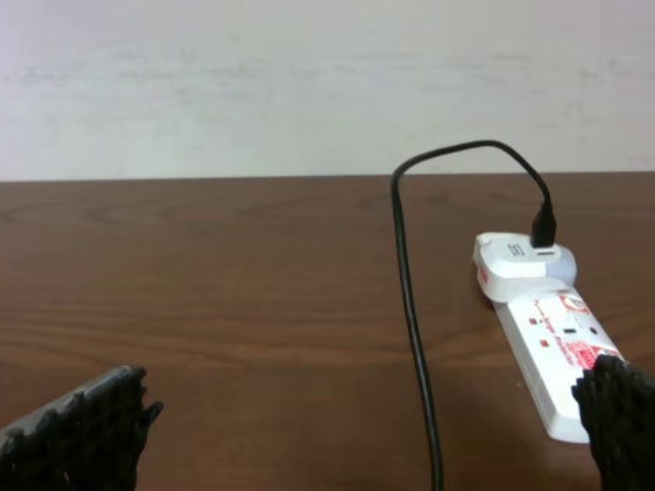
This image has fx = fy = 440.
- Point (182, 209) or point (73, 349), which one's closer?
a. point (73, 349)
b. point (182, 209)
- a. point (73, 349)
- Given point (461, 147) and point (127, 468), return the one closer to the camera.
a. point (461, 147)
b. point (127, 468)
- b. point (127, 468)
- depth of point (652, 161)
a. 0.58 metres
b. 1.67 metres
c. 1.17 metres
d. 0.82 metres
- a. 0.58 metres
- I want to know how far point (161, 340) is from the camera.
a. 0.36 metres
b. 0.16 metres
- a. 0.36 metres
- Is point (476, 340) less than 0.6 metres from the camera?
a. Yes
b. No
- a. Yes
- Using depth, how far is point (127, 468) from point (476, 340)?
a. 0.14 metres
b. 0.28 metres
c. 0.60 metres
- b. 0.28 metres
